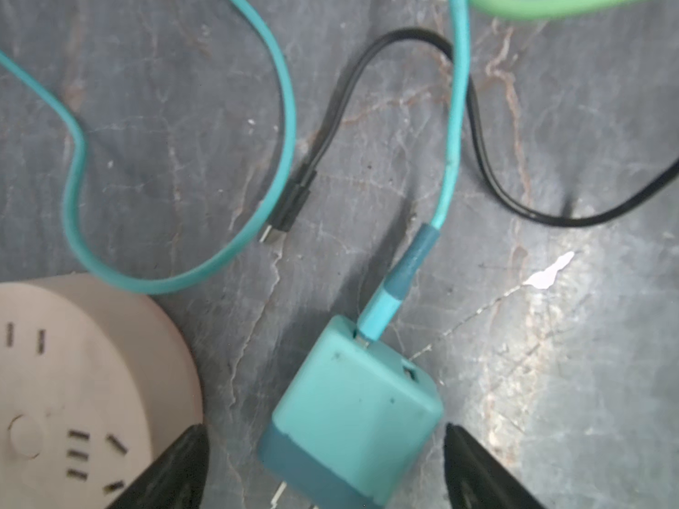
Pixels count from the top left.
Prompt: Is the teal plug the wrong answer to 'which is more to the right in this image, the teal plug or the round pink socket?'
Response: No

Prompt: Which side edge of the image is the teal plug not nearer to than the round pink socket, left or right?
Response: Left

